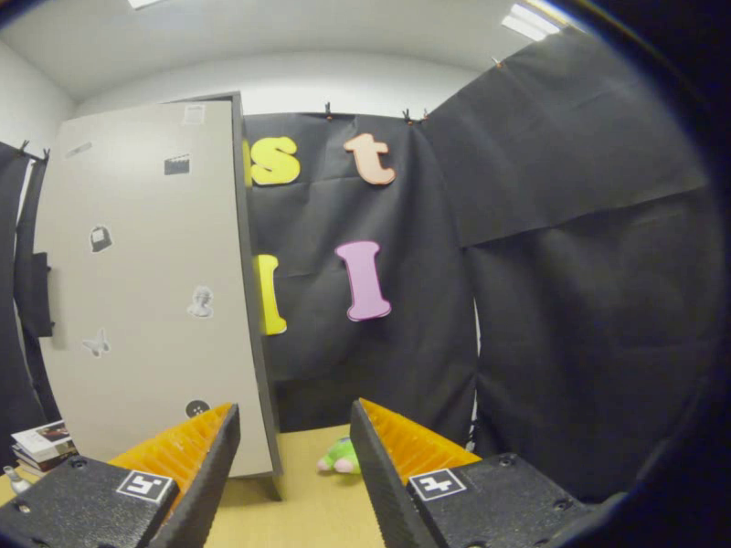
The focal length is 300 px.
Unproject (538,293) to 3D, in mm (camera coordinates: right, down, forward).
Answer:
(569, 58, 831)

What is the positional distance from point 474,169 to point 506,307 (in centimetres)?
55.5

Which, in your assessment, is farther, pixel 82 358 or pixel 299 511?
pixel 299 511

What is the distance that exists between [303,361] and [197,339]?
0.612 m

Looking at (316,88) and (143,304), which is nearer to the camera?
(143,304)

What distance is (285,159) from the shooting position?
1009mm

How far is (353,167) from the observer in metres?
1.076

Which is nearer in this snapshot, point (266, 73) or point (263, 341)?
point (263, 341)

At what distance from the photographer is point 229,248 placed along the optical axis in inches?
15.67

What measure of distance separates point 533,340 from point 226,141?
1.034 meters

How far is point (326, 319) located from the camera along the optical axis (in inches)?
37.94

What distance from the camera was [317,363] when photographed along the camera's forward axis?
3.074ft

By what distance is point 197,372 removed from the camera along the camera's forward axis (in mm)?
352

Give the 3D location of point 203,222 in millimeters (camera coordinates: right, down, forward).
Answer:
(-236, -92, 382)

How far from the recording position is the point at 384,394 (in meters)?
0.988

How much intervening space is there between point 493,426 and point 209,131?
1371 mm

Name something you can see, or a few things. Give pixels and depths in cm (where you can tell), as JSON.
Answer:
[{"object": "table", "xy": [295, 521]}, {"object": "door", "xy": [151, 285], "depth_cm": 33.7}]

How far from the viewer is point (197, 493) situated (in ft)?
0.182
